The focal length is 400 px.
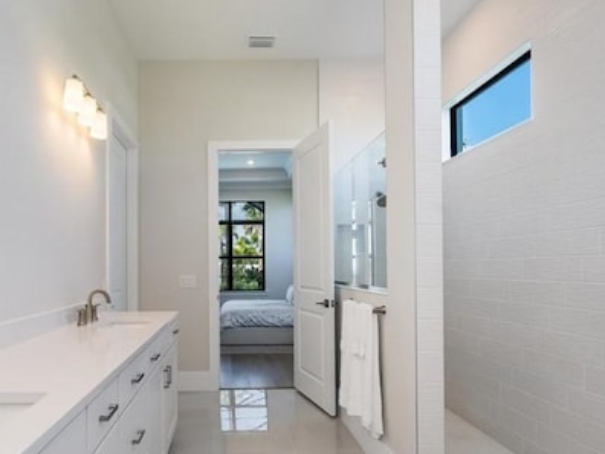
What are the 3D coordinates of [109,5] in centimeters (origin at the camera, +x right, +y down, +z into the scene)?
(-143, -161, 292)

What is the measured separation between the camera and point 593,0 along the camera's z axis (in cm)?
236

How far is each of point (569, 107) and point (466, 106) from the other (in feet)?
3.84

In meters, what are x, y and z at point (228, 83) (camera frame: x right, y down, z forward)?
(-0.73, -1.34, 3.90)

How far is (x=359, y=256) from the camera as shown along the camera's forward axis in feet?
9.71

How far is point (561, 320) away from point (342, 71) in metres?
2.76

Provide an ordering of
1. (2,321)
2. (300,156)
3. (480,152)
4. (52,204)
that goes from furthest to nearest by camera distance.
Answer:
(300,156)
(480,152)
(52,204)
(2,321)

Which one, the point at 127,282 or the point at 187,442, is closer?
the point at 187,442

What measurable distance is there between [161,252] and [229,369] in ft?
5.34

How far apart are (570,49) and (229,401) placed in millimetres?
3216

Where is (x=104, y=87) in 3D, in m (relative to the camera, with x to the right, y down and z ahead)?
(-1.39, -0.96, 2.72)

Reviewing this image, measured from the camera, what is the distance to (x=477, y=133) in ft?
11.1

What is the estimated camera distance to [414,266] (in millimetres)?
2012

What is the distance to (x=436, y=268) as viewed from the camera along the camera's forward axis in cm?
202

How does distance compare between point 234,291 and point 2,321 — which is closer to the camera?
point 2,321

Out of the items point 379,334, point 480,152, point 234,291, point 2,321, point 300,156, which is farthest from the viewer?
point 234,291

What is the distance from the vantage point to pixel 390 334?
2.26 metres

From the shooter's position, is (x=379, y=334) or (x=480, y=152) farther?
(x=480, y=152)

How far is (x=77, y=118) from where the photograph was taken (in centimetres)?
213

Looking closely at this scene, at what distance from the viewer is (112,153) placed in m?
3.02

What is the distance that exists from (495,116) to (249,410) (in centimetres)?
280

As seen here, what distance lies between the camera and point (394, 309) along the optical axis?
221 centimetres

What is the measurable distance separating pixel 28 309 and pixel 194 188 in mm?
2349
